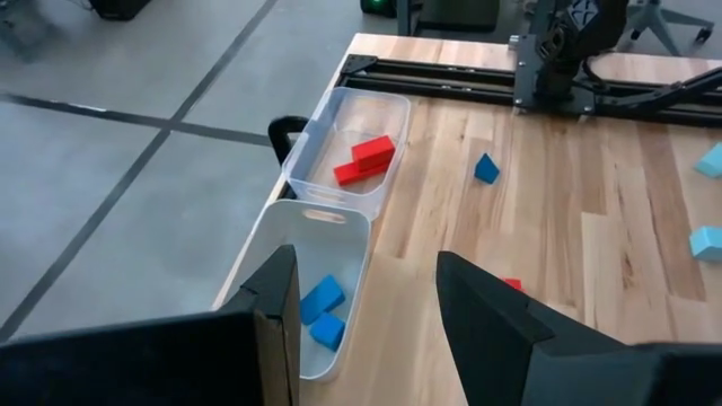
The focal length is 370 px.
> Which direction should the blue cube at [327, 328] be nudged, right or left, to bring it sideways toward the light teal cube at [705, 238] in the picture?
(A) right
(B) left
(A)
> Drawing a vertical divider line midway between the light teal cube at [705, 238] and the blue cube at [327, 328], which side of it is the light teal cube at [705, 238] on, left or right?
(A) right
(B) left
(A)
